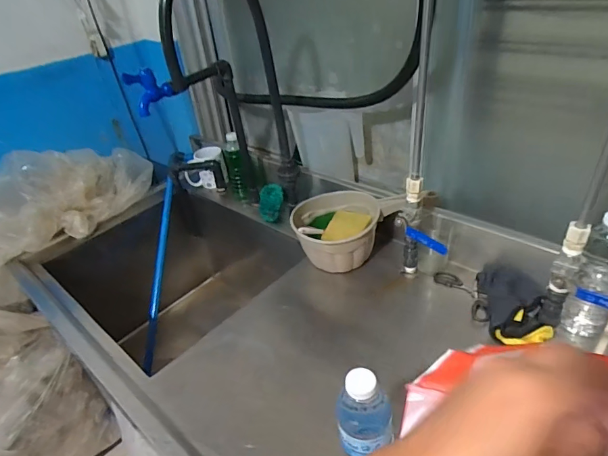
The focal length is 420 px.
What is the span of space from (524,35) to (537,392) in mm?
854

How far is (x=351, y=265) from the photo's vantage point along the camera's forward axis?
0.814 m

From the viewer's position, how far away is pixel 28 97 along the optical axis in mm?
981

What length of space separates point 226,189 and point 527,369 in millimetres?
1039

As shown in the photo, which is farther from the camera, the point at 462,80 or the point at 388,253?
the point at 388,253

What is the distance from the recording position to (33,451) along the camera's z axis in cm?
115.6

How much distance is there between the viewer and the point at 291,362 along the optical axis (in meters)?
0.702

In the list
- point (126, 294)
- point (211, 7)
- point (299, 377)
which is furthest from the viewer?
point (126, 294)

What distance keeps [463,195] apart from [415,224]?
0.612 feet

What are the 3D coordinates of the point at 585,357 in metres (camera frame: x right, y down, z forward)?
(0.138, 0.064, 0.205)

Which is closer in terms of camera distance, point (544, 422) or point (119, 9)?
point (544, 422)

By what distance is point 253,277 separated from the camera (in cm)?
117.0

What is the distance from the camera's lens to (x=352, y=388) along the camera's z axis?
0.413 metres

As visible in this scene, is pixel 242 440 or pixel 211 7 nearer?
pixel 242 440

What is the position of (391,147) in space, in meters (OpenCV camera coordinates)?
(0.206, -0.189, 0.988)

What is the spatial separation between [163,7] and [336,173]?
0.545m

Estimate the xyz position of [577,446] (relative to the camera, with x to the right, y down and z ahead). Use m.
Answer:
(0.127, 0.102, 0.193)

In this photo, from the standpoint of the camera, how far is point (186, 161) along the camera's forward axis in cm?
113.4

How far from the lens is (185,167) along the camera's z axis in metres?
1.162

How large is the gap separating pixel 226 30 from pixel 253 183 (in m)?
0.442

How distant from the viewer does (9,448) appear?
107.8 cm

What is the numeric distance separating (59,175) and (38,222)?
12.6 centimetres

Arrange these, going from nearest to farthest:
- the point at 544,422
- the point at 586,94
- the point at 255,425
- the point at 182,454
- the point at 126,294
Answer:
the point at 544,422
the point at 182,454
the point at 255,425
the point at 586,94
the point at 126,294
